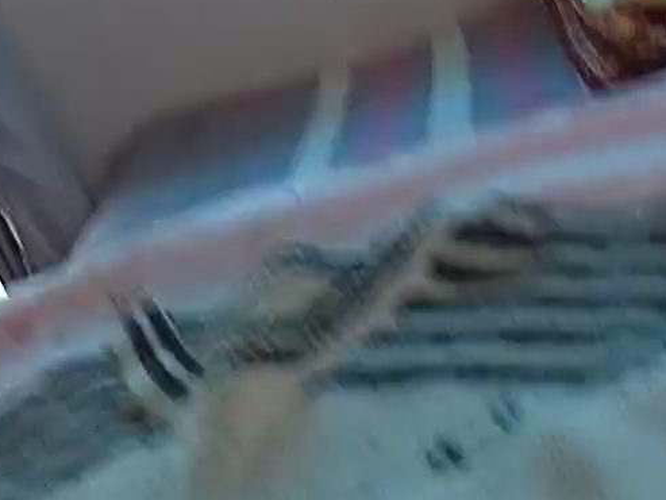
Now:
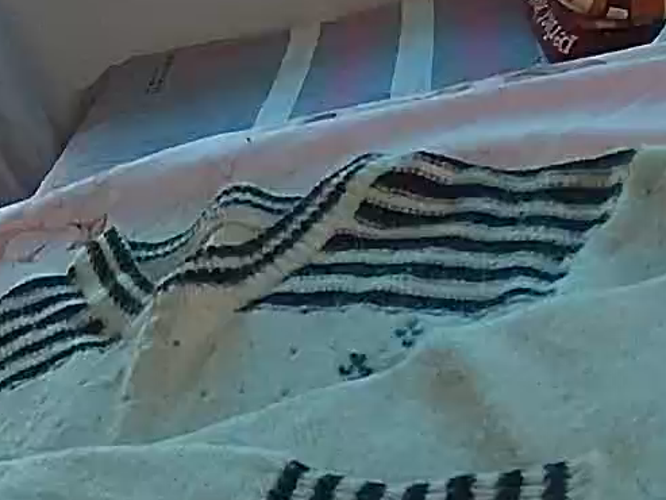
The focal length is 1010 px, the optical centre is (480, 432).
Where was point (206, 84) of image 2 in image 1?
[237, 138]
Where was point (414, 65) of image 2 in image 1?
[451, 106]
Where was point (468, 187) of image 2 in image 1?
[552, 235]
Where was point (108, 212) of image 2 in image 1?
[145, 282]
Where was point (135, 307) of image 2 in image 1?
[182, 391]
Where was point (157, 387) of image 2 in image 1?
[213, 488]
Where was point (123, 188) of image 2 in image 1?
[160, 254]
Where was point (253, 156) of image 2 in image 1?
[301, 210]
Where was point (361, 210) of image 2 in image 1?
[432, 267]
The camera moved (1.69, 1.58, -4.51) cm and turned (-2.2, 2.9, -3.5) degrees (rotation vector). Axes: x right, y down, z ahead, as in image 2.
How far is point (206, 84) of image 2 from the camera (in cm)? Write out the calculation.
In image 1: (237, 138)
Lens distortion: too large to triangulate
Estimated depth: about 164.7 cm
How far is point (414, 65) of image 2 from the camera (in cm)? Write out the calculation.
In image 1: (451, 106)
Lens distortion: too large to triangulate
Estimated depth: about 145.1 cm
